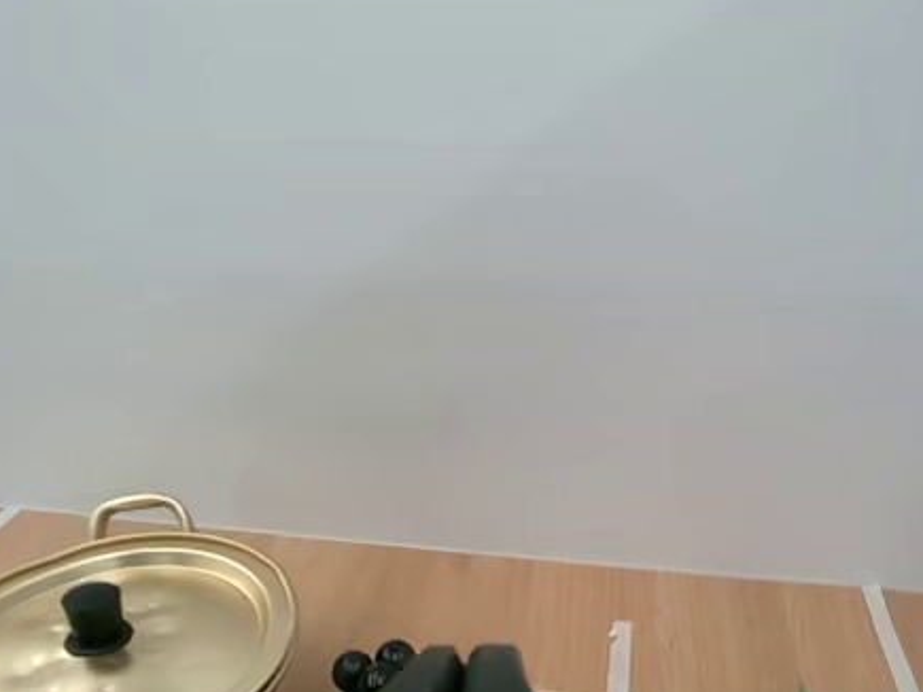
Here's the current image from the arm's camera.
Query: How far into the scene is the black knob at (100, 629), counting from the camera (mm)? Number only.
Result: 358
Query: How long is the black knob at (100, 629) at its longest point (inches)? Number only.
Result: 1.3
